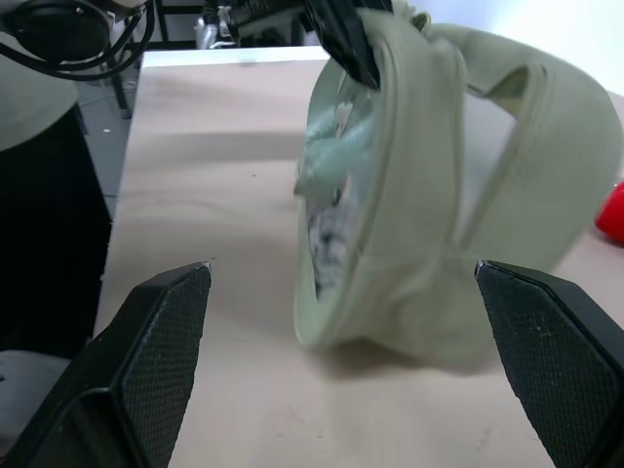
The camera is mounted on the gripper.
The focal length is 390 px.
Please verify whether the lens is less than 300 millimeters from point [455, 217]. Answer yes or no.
yes
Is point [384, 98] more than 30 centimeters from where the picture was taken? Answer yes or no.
no
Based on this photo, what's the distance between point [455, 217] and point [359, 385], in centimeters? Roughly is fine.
The distance is about 11 centimeters.
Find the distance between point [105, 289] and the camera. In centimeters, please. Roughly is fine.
Roughly 27 centimeters.
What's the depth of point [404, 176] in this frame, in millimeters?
153 millimeters or so.
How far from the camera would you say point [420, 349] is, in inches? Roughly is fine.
Around 8 inches.
